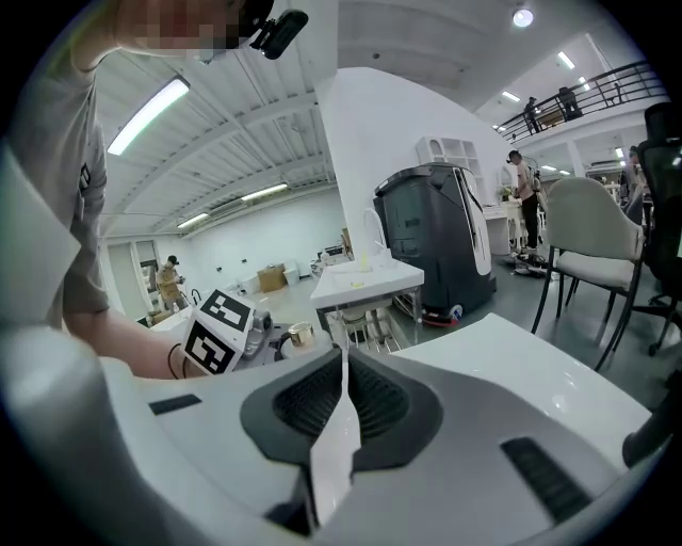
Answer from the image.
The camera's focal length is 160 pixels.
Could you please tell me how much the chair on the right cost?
I'm sorry, but the chair's price can't be told from this photo.
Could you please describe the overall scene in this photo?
This is a wide-angle view of a large, bright indoor workspace with white walls, a small white table, chairs and a big dark machine on the floor. A person stands close by on the left, next to a device covered with black-and-white square markers. Other people can be seen further back, including some on an upper level behind a railing.
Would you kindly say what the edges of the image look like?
The corners are black and the view is curved, as is typical of a fisheye lens.
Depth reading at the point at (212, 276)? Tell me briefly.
The point at (212, 276) sits about 181.3 inches away.
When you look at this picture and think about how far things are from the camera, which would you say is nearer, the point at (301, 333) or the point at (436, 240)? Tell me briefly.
The point at (301, 333) is closer to the camera.
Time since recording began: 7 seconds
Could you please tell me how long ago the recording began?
The recording began 7 seconds ago.
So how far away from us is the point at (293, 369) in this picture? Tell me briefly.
That's 3.0 inches.
